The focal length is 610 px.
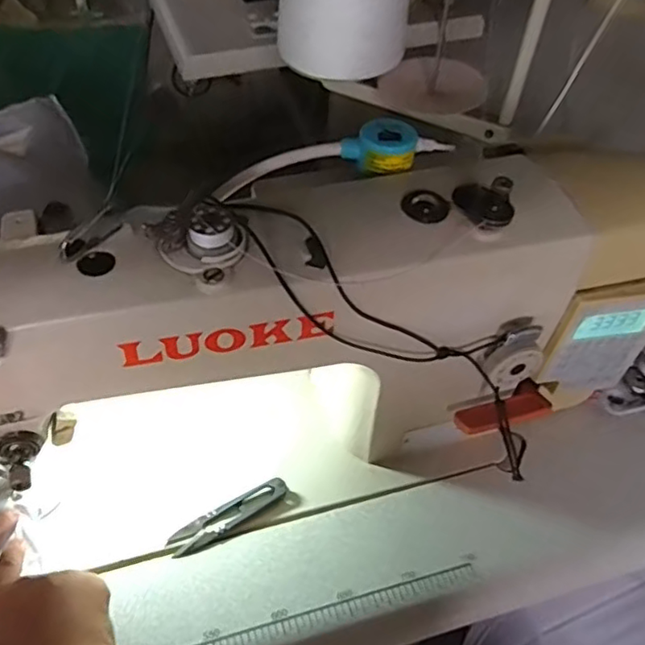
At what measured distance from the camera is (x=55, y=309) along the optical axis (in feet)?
1.080

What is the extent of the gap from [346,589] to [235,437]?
0.527ft

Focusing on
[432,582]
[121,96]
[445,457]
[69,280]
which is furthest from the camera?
[121,96]

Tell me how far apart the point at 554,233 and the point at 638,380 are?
0.287 m

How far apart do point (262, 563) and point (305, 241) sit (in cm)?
24.9

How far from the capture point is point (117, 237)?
363 millimetres

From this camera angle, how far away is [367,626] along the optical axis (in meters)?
0.434

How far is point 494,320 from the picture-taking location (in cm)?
42.6

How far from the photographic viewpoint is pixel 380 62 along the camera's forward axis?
780 millimetres

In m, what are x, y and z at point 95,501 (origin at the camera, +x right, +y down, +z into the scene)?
(-0.187, 0.148, 0.482)

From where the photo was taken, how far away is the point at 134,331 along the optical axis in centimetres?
34.1

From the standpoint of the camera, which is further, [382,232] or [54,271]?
[382,232]

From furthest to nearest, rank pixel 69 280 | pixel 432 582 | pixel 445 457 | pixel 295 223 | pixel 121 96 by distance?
pixel 121 96 > pixel 445 457 > pixel 432 582 > pixel 295 223 > pixel 69 280

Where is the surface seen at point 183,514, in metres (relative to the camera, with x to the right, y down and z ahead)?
(-0.115, 0.160, 0.488)

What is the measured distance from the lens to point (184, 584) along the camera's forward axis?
0.437 m

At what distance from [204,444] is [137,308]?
0.219m

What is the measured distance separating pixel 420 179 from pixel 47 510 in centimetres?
37.8

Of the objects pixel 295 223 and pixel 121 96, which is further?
pixel 121 96

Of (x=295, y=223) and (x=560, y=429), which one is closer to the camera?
(x=295, y=223)

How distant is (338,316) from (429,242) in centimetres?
7.1

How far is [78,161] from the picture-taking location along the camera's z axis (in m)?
1.573

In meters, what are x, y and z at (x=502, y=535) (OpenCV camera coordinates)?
(0.147, 0.175, 0.489)

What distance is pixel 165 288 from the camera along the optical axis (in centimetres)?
34.6
